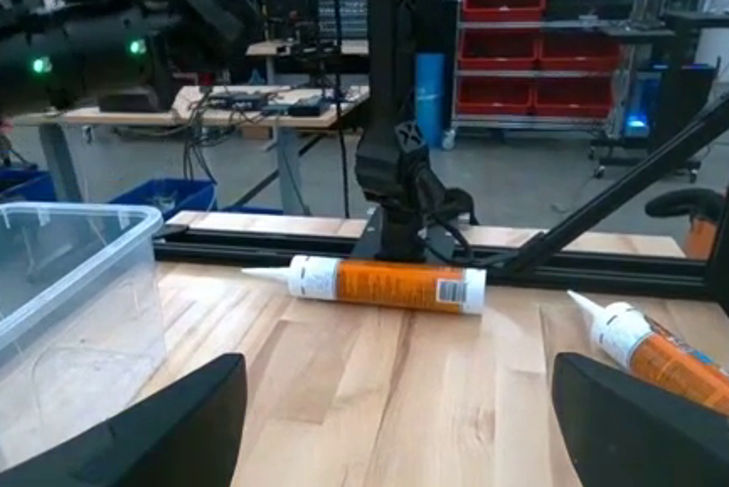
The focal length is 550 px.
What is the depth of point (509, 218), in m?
3.06
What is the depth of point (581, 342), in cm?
54.7
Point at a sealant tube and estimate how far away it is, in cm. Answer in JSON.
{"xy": [371, 282], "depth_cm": 60.2}
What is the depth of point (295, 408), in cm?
47.3
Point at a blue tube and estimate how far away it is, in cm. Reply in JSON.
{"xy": [430, 61], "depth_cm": 412.8}
